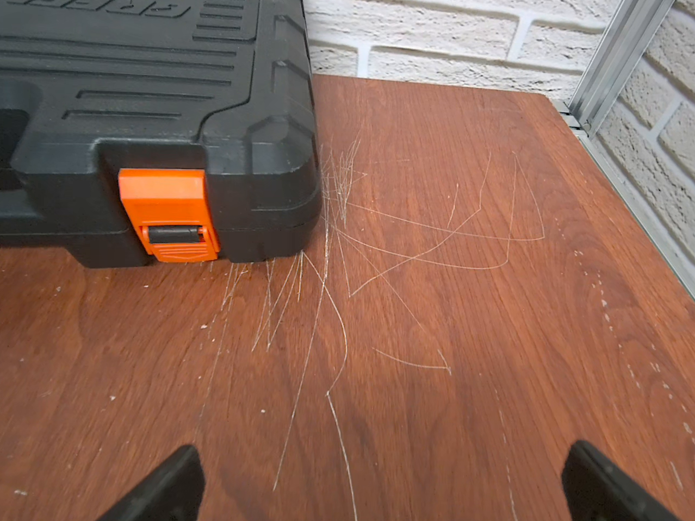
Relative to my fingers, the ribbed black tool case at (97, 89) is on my left.
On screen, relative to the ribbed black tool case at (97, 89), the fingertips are lower.
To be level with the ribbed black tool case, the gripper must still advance 120 millimetres.
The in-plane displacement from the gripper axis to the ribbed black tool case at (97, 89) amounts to 135 millimetres left and 77 millimetres up.
